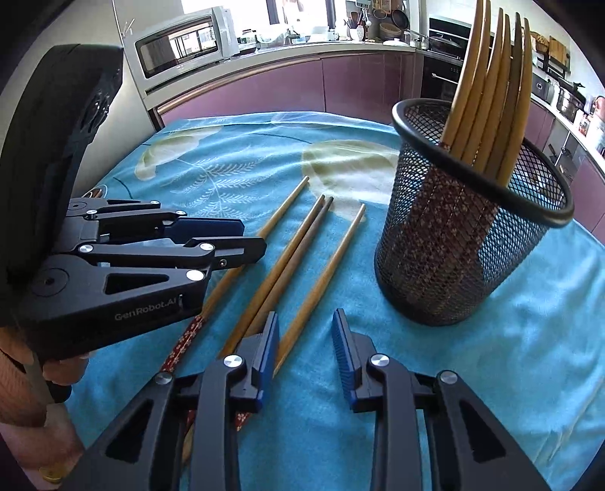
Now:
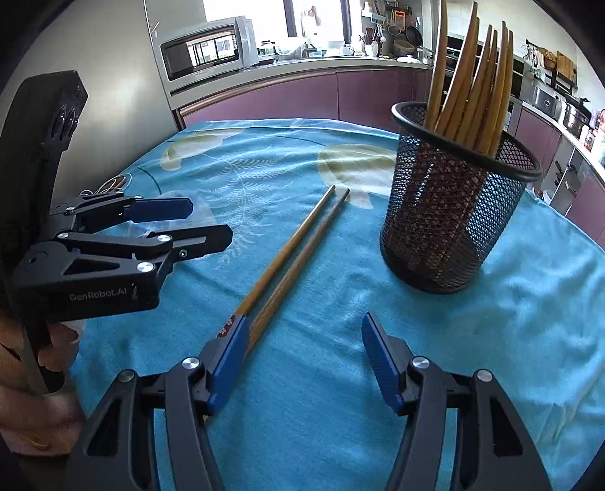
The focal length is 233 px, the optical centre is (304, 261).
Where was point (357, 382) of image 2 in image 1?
[350, 430]
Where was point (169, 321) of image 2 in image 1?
[151, 364]
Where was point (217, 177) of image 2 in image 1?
[192, 187]
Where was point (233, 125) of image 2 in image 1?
[210, 123]
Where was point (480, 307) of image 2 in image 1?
[484, 336]
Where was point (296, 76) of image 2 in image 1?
[278, 64]
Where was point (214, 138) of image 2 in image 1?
[191, 139]
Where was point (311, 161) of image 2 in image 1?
[294, 163]
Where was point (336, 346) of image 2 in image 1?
[327, 393]
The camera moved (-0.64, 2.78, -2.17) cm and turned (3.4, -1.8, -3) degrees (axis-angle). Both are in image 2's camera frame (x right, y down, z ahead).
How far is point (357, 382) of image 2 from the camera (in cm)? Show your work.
Match in image 1: (350, 430)
Lens distortion: too large to triangulate
Estimated depth ≈ 10.8 cm
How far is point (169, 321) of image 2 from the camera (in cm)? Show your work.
Match in image 1: (151, 364)
Lens distortion: too large to triangulate
Estimated depth ≈ 14.0 cm
